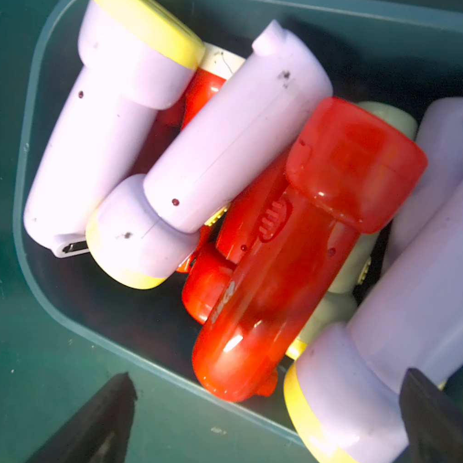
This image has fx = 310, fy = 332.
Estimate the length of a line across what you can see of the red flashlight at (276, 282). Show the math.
Real size ~ 11.9 cm
Edges: (208, 390), (382, 120)
Size in pixels = sqrt((382 - 208)**2 + (390 - 120)**2) = 321 px
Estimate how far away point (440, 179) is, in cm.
12.4
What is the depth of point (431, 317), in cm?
10.1
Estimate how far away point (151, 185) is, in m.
0.134
